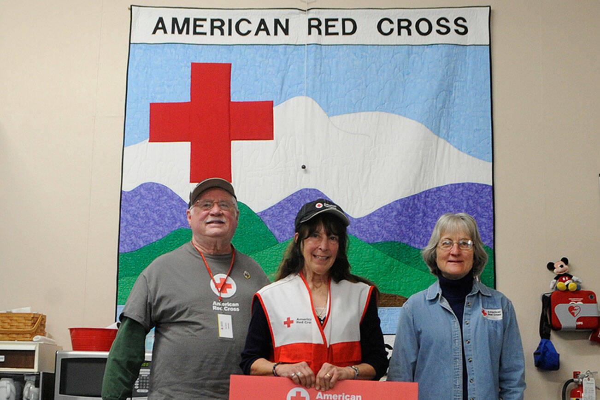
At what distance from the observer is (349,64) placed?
12.2 feet

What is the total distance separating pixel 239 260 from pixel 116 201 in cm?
159

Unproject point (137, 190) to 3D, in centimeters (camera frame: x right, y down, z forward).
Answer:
(-89, -5, 361)

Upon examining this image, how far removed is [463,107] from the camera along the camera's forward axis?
3.64m

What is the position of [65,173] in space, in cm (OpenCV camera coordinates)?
(-131, -15, 370)

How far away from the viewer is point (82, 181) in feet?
12.1

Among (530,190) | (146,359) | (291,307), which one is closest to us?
(291,307)

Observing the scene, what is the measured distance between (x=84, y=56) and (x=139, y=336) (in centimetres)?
223

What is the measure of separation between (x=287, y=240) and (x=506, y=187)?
1.22m

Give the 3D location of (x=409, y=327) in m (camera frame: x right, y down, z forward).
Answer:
(0.35, 0.41, 2.14)

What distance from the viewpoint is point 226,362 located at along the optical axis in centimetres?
204

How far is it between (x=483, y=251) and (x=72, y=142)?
8.20 ft

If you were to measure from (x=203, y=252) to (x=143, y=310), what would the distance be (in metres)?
0.28

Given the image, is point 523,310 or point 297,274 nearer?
point 297,274

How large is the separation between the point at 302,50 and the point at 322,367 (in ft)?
7.60

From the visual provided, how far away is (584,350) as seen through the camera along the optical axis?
3.43 m

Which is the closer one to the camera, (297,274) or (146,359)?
(297,274)

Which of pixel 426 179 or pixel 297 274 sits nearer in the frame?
pixel 297 274

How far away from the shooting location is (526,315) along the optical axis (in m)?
3.48

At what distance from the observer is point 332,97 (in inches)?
145

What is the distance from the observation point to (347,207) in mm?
3557

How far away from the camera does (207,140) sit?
364cm

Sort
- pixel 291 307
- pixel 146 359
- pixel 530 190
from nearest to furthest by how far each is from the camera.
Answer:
pixel 291 307 < pixel 146 359 < pixel 530 190
